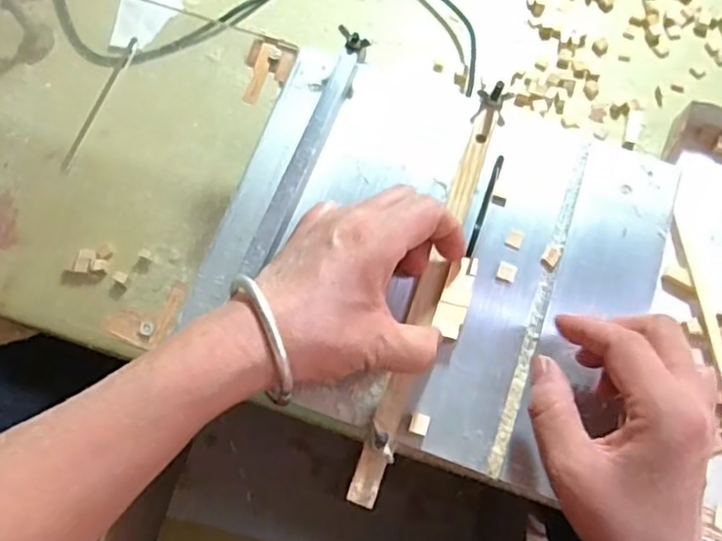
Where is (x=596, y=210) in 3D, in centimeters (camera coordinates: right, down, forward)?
(14.9, -3.8, 39.8)

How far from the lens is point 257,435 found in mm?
735

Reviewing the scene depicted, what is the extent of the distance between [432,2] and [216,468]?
535 mm

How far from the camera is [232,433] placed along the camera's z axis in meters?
0.74

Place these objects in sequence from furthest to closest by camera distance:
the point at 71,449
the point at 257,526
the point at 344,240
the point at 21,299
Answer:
1. the point at 257,526
2. the point at 21,299
3. the point at 344,240
4. the point at 71,449

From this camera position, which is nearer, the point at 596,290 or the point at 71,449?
the point at 71,449

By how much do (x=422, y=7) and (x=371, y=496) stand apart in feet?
1.34

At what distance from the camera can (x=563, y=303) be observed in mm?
379

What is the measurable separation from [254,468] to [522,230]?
0.46 meters

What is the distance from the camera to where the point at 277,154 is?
1.330ft

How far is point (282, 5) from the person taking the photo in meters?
0.55

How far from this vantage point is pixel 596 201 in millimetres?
400

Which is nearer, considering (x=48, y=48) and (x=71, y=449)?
(x=71, y=449)

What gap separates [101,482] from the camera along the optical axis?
0.27 m

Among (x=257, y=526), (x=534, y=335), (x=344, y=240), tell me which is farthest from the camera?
(x=257, y=526)

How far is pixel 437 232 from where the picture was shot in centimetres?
34.4

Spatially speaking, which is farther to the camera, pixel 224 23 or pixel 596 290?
pixel 224 23

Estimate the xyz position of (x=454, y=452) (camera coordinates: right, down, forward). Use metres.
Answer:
(0.052, 0.102, 0.353)

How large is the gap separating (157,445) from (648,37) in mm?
508

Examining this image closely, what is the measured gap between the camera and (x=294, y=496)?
703 mm

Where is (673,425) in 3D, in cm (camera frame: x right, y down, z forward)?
(13.8, 6.9, 27.9)

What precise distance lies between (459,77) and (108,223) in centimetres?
30.5
